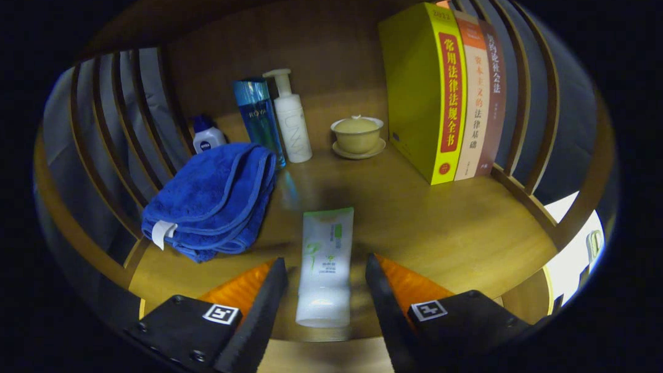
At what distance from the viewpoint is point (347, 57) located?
28.0 cm

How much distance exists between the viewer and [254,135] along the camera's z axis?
29.5cm

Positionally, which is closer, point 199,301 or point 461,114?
point 199,301

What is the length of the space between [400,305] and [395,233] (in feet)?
0.40

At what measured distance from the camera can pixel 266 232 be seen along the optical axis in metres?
0.22

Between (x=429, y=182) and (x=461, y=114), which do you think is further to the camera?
(x=429, y=182)

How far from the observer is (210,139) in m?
0.31

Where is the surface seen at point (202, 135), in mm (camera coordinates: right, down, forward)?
(-238, -107, 307)

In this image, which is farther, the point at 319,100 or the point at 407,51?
the point at 319,100

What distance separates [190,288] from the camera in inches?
5.98

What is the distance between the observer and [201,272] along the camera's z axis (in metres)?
0.17

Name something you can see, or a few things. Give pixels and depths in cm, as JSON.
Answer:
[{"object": "blue cap", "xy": [203, 123], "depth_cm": 30.1}, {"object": "folded blue towel", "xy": [213, 198], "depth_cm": 19.1}, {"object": "white tube", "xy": [325, 267], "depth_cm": 14.3}, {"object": "pale lidded cup", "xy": [358, 133], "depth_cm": 28.2}, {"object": "wooden countertop", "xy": [449, 230], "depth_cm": 18.4}, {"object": "tall blue bottle", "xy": [258, 118], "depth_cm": 28.1}]

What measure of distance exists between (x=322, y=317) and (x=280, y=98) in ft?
1.06

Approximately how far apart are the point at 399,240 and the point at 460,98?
19.3 cm

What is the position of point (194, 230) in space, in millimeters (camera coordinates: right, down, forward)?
(-142, 54, 171)

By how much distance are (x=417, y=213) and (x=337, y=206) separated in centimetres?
9.6

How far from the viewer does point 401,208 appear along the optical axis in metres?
0.23

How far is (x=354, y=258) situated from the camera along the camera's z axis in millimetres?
178
